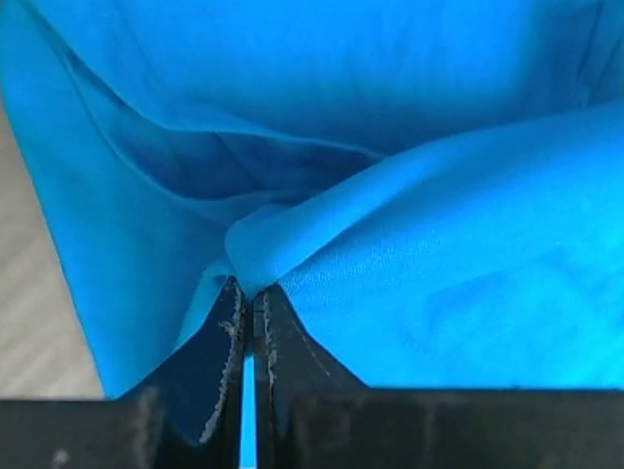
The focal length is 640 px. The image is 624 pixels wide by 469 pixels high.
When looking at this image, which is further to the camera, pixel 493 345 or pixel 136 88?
pixel 493 345

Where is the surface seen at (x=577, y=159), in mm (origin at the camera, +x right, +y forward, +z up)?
(65, 159, 19)

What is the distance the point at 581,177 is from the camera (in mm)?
160

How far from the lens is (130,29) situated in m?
0.177

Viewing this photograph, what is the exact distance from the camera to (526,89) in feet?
0.673

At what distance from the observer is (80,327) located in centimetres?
22.7

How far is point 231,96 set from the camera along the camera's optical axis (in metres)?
0.190

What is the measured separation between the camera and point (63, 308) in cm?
22.2

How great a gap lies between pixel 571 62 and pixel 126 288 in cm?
16.2

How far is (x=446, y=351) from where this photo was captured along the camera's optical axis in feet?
0.693

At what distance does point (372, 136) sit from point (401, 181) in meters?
0.055

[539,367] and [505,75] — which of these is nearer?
[505,75]

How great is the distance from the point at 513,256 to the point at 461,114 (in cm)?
5.5

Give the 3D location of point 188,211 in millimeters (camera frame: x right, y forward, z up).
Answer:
(-39, 197, 7)

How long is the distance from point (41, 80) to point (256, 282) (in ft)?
0.331

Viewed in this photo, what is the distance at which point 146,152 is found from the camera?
7.57 inches

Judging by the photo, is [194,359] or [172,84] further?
[172,84]
